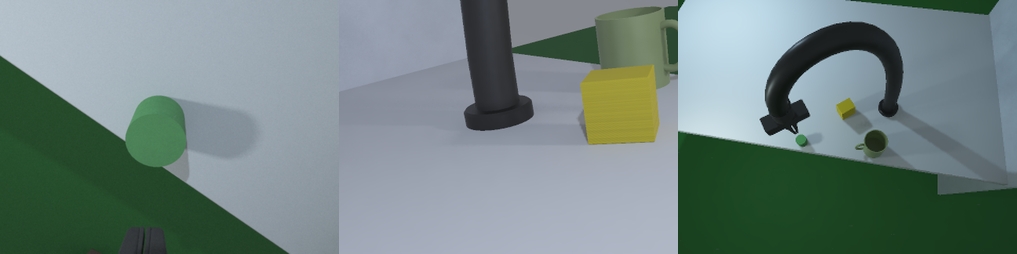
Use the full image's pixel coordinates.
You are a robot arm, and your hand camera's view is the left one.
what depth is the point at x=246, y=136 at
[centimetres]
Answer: 21.4 cm.
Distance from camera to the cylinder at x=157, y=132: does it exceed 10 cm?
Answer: Yep.
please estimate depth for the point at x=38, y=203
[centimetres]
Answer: 118.7 cm.
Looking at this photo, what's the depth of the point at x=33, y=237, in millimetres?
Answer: 1294 mm.
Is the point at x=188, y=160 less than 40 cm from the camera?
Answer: Yep.
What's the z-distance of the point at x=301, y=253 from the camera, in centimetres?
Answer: 27.8 cm.
